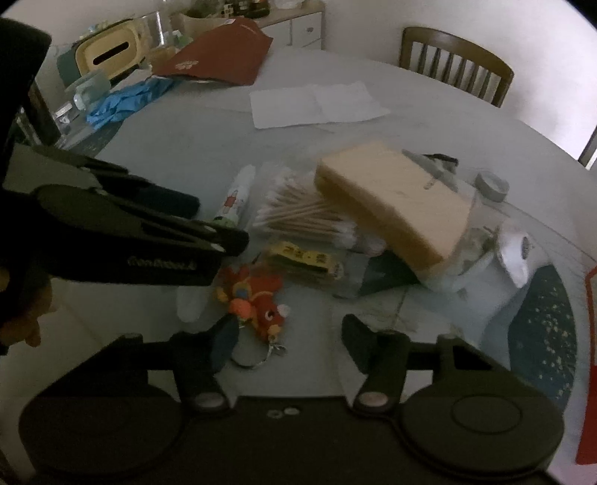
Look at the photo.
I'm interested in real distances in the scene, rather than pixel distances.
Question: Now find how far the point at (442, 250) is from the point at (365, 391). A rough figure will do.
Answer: Estimated: 4in.

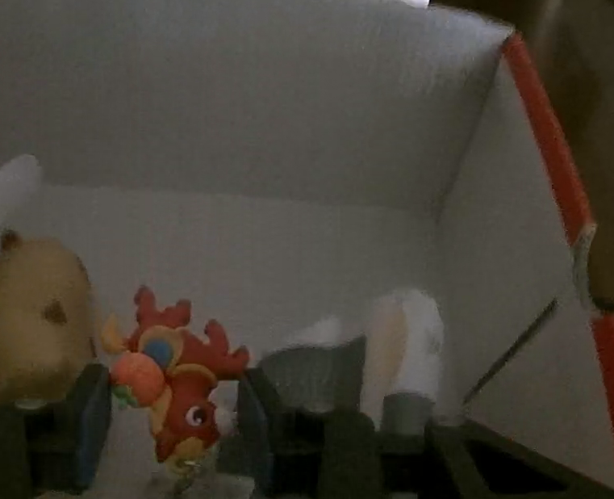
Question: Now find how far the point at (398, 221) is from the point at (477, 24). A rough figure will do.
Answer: Estimated: 4in.

